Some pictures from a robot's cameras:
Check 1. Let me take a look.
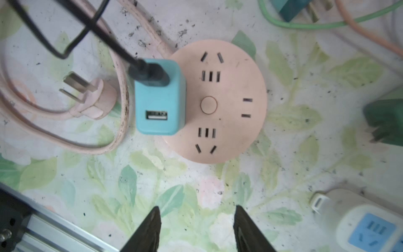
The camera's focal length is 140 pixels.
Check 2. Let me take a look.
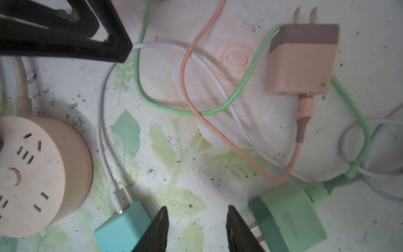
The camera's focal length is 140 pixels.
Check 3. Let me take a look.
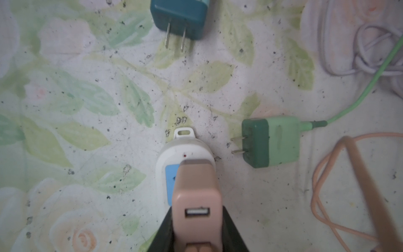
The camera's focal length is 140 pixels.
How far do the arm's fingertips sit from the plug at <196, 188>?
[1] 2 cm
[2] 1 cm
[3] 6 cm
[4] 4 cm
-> [4]
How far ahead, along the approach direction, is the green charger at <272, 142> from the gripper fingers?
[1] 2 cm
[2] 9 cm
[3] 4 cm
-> [3]
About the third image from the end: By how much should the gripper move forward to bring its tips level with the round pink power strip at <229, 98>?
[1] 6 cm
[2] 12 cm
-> [1]
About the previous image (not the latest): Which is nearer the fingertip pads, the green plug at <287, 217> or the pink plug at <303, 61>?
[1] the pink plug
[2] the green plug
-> [2]
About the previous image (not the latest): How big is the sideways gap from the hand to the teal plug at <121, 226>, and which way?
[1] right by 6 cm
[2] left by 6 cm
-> [2]
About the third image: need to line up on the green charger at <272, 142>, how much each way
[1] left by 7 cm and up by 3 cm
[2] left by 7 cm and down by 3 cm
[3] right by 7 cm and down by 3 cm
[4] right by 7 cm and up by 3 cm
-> [4]
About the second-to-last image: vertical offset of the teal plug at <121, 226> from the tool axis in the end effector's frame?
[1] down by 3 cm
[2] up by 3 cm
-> [1]
